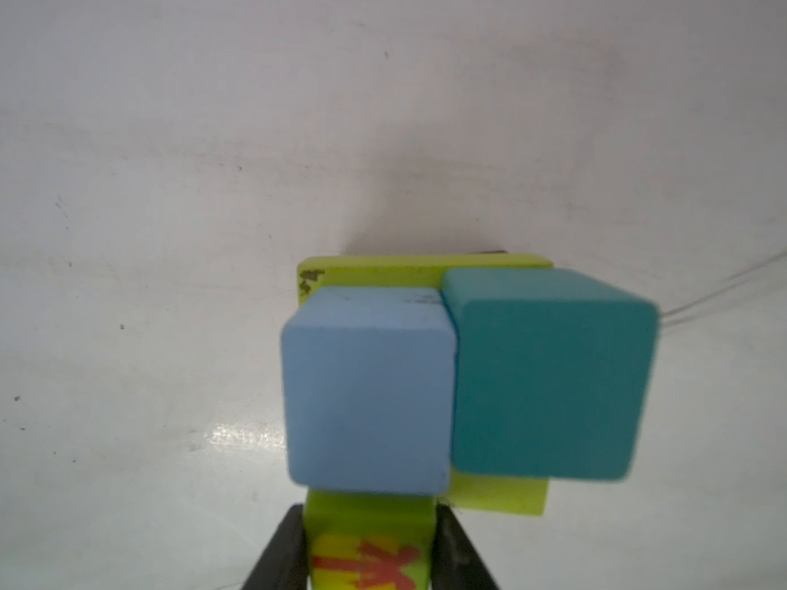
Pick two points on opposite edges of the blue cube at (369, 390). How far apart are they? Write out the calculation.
Actual size ≈ 2.9 cm
Edges: (283, 388), (453, 392)
Size in pixels = √((453 − 283)² + (392 − 388)²) = 170 px
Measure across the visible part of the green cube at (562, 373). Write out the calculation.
Actual size ≈ 3.0 cm
Edges: (457, 369), (648, 377)
Size in pixels = √((648 − 457)² + (377 − 369)²) = 191 px
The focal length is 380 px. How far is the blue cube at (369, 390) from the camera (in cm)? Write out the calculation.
Depth = focal length × actual size / size in pixels = 380 × 2.9 / 170 = 6.5 cm
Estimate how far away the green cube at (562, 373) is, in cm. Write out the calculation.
Depth = focal length × actual size / size in pixels = 380 × 3.0 / 191 = 6.0 cm
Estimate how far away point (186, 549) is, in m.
0.176
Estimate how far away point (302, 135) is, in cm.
12.5
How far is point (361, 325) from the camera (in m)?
0.062
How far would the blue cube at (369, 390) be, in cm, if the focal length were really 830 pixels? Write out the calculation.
Depth = focal length × actual size / size in pixels = 830 × 2.9 / 170 = 14.2 cm
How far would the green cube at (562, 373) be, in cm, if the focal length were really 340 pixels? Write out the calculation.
Depth = focal length × actual size / size in pixels = 340 × 3.0 / 191 = 5.3 cm
